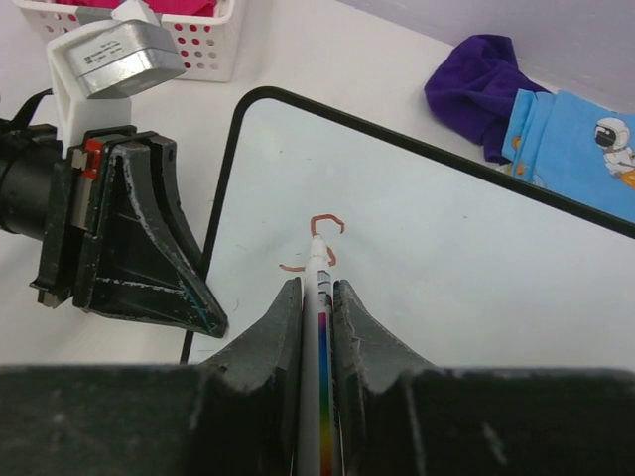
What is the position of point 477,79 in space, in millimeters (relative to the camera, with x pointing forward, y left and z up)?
(490, -185, 182)

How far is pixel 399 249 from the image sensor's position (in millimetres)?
207

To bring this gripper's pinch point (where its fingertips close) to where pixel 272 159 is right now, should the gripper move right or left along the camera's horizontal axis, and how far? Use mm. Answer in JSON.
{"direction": "left", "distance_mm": 23}

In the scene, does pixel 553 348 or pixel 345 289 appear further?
pixel 553 348

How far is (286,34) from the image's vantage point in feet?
1.786

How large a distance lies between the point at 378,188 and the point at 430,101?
0.979 feet

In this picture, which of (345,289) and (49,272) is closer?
(345,289)

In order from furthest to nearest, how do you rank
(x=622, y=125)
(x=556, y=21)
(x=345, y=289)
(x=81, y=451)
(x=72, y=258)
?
(x=556, y=21) > (x=622, y=125) > (x=72, y=258) > (x=345, y=289) > (x=81, y=451)

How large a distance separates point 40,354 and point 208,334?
15.3cm

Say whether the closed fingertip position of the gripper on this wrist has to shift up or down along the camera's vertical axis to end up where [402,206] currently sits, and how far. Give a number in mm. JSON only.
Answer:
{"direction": "up", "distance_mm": 32}

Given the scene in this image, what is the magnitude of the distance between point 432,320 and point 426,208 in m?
0.056

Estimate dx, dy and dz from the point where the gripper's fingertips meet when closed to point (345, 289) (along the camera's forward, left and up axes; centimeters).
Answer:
(-1.8, -0.8, 0.2)

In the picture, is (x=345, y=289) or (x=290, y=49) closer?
(x=345, y=289)

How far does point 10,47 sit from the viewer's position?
1.630ft

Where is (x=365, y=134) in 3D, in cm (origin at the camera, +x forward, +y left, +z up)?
(20.1, -2.3, 4.9)

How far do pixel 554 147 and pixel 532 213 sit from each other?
28.7cm

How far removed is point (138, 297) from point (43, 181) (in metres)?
0.082

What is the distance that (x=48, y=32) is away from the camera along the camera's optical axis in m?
0.430

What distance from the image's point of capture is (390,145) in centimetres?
19.8

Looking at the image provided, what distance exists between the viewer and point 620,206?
1.292 feet

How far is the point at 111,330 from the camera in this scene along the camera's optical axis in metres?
0.336

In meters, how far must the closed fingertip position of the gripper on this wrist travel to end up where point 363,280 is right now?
0.072

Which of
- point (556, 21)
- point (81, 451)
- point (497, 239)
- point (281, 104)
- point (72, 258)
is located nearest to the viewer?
point (81, 451)

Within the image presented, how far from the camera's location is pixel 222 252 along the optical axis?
25.0cm

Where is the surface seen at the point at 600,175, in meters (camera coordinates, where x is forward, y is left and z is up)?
(0.409, -0.275, 0.061)

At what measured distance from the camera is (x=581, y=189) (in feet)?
1.310

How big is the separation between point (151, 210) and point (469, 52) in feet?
1.461
